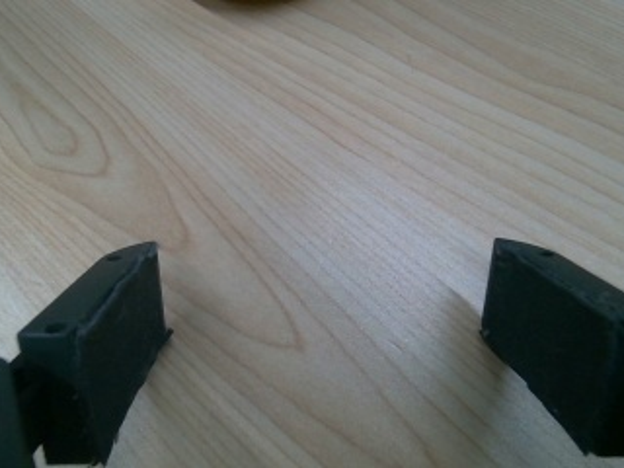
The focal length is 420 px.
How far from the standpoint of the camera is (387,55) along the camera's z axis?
0.508ft

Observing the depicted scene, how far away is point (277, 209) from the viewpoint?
12.1 centimetres

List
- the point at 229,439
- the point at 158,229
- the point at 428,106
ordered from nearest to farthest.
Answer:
the point at 229,439, the point at 158,229, the point at 428,106

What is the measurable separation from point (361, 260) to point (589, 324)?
5.7 cm

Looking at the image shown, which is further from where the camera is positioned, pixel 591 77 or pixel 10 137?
pixel 591 77

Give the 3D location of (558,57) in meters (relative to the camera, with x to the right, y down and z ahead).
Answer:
(0.090, -0.064, 0.159)

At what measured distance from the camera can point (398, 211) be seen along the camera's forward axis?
4.82 inches

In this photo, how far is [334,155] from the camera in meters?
0.13

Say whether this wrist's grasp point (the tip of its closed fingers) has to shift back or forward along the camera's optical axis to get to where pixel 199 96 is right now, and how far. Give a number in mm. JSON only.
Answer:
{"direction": "forward", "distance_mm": 28}

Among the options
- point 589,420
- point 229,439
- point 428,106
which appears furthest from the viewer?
point 428,106

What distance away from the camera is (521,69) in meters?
0.15

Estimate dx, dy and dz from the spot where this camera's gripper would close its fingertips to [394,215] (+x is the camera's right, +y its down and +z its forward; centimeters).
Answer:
(2.1, -1.4, 0.9)

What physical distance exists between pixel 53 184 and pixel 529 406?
0.455 feet

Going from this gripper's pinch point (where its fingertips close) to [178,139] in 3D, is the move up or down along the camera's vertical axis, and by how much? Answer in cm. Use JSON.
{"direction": "up", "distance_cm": 3.8}

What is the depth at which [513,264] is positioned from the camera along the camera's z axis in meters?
0.08

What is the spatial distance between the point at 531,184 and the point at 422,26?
0.08 metres

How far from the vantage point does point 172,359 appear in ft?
0.32

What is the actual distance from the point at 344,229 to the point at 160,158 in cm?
6.0

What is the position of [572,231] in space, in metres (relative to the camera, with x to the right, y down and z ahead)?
(0.073, -0.001, 0.123)

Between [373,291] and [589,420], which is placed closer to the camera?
[589,420]

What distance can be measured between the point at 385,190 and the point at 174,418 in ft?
0.27

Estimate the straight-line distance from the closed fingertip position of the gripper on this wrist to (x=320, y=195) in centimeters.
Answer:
2.2

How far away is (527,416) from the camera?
0.10 metres

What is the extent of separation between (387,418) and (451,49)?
0.13 metres

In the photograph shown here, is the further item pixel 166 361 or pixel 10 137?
pixel 10 137

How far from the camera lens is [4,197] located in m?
0.12

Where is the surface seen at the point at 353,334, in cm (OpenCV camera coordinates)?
(1.0, 2.5, 10.4)
